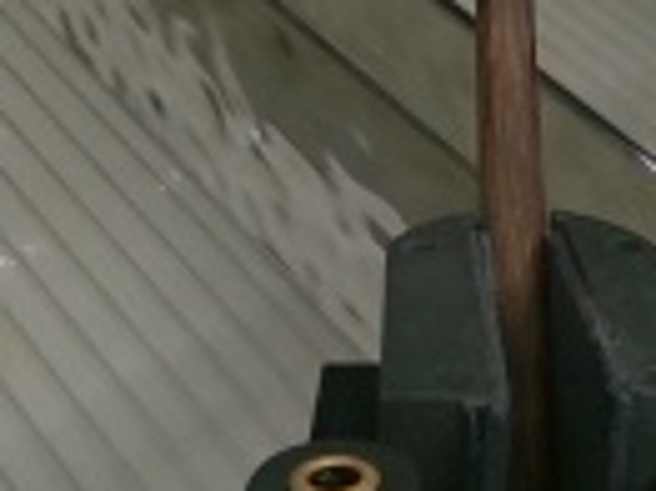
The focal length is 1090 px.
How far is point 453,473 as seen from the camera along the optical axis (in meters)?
0.074

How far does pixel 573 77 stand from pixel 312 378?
0.450 feet

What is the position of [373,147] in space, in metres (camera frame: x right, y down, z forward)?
(0.009, -0.019, 0.214)

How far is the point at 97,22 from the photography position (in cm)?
29.4

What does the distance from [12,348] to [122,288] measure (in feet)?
0.093

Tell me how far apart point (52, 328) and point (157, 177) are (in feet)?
0.171

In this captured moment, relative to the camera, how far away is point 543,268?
9.9 centimetres

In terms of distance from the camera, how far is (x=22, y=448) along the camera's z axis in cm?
23.3

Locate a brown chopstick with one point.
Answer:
(508, 12)

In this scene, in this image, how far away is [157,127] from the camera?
0.958 ft

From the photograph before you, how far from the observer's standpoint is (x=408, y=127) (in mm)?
201

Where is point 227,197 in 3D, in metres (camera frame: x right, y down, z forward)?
(-0.025, -0.012, 0.278)

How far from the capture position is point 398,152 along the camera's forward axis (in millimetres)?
207

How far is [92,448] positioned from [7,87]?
115 mm

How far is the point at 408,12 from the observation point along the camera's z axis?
233mm
